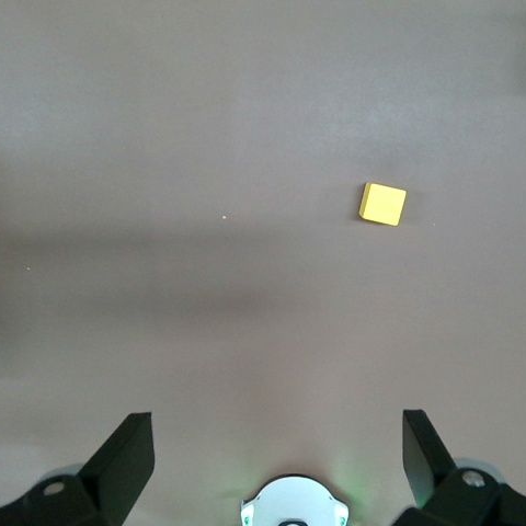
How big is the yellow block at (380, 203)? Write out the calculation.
Actual size ≈ 5.3 cm
Edges: (363, 199), (401, 208)
Size in pixels = √((401 - 363)² + (208 - 199)²) = 39 px
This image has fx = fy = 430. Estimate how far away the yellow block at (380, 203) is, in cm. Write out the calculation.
Distance = focal length · actual size / size in pixels = 430 · 5.3 / 39 = 58.4 cm
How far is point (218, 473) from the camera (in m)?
0.737
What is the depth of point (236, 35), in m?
0.571
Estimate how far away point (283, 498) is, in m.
0.701
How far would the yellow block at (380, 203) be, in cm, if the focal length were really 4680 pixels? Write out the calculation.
Distance = focal length · actual size / size in pixels = 4680 · 5.3 / 39 = 636.0 cm
